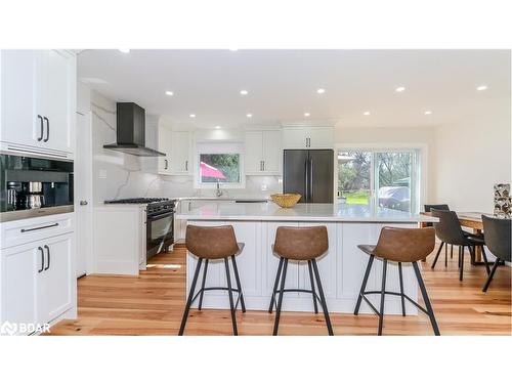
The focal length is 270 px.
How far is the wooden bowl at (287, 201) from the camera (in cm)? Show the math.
Endpoints: (270, 197), (301, 197)
True span ≈ 33.1 cm
Apparent span = 301 - 270 = 31 px
Distance from the camera = focal length · true span / apparent span = 270 · 33.1 / 31 = 288.3 cm
